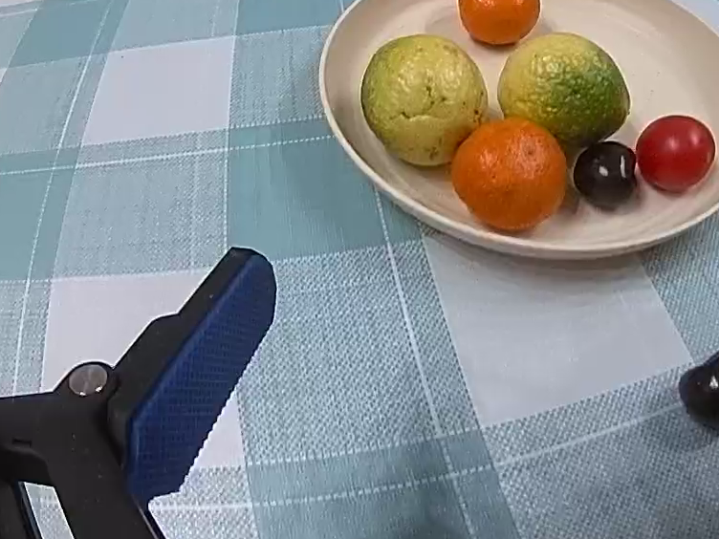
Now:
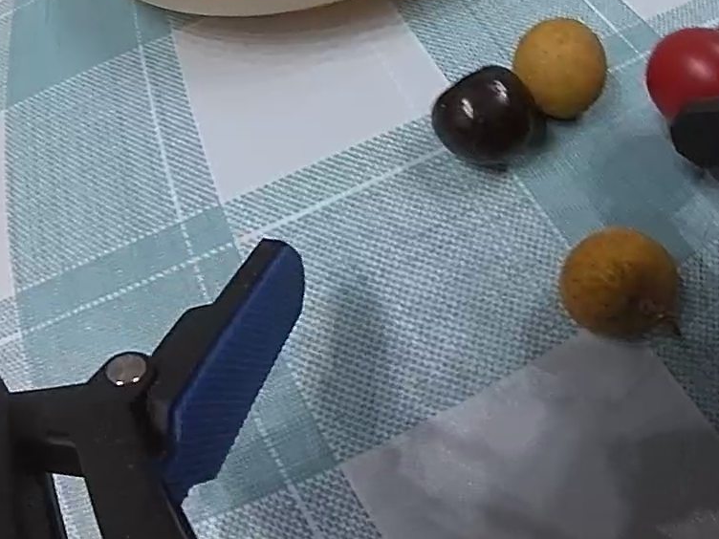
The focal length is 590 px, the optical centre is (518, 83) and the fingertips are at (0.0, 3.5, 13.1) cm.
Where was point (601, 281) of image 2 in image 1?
out of view
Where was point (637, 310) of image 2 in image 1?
out of view
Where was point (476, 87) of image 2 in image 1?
out of view
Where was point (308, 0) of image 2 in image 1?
[573, 253]
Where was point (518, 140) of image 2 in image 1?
out of view
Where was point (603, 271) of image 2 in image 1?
out of view
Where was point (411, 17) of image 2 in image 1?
[653, 273]
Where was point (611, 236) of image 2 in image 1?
out of view
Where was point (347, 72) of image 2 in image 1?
[597, 319]
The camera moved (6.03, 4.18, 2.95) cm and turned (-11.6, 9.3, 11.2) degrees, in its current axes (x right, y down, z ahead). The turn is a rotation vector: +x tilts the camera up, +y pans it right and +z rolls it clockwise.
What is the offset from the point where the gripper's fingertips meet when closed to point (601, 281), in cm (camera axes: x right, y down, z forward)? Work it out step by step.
Same point in image 1: out of view, so can't triangulate
Depth ≈ 11.9 cm
Right of the camera ≈ 1.8 cm
Down from the camera ≈ 4.2 cm
Offset = (right, down, depth) − fingertips = (1.8, 4.2, 11.9) − (0.0, 3.5, 13.1) = (1.8, 0.7, -1.2) cm
Between the fingers? yes
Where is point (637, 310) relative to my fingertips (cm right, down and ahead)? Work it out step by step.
Same point in image 1: out of view, so can't triangulate
Depth ≈ 11.9 cm
Right of the camera ≈ 2.6 cm
Down from the camera ≈ 4.9 cm
Offset = (right, down, depth) − fingertips = (2.6, 4.9, 11.9) − (0.0, 3.5, 13.1) = (2.6, 1.4, -1.2) cm
Between the fingers? maybe
